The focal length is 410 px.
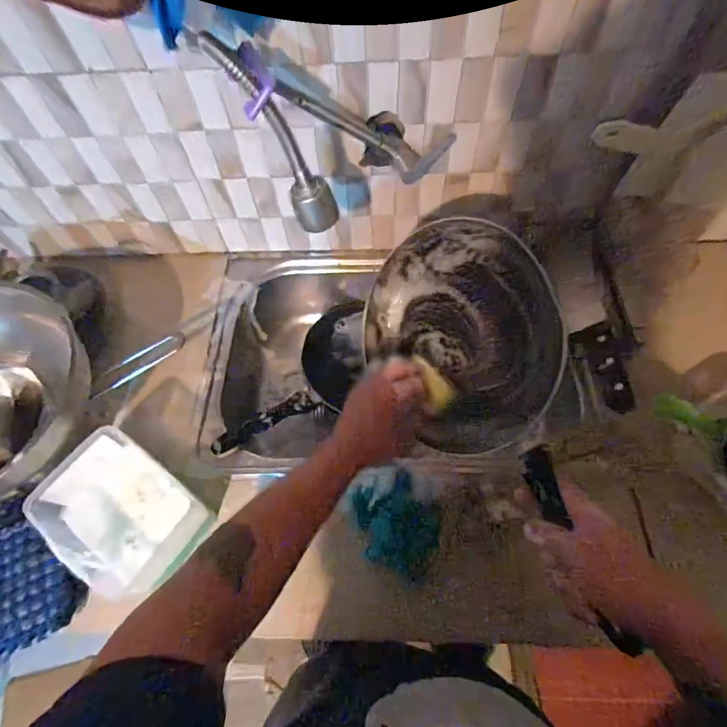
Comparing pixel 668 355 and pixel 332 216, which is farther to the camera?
pixel 668 355

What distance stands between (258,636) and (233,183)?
2.034 ft

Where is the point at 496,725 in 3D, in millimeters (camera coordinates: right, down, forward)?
(95, 259, 297)

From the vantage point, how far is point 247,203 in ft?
2.203

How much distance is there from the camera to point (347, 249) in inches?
29.44

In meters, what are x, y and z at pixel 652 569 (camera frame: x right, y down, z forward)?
(0.348, 0.248, 0.500)

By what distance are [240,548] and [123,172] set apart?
60.1cm

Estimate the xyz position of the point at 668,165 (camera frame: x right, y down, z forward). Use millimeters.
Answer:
(410, -266, 558)

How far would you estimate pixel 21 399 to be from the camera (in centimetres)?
51.4

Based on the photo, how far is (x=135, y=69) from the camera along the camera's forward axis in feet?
1.662

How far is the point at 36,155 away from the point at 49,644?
64.7cm

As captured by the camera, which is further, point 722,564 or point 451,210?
point 451,210

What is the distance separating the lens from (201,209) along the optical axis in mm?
676

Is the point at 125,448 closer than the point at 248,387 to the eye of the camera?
Yes

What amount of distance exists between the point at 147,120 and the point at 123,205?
6.34 inches

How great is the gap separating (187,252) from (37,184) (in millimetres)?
227

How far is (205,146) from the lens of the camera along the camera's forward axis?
591 millimetres

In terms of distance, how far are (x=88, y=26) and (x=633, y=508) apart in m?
0.867

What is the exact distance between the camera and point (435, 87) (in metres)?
0.533

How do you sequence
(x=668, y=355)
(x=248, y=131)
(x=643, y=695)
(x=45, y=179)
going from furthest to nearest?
1. (x=668, y=355)
2. (x=45, y=179)
3. (x=248, y=131)
4. (x=643, y=695)

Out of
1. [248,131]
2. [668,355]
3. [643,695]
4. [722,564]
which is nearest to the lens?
[643,695]

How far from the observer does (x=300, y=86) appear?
508 millimetres

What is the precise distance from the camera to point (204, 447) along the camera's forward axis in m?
0.601
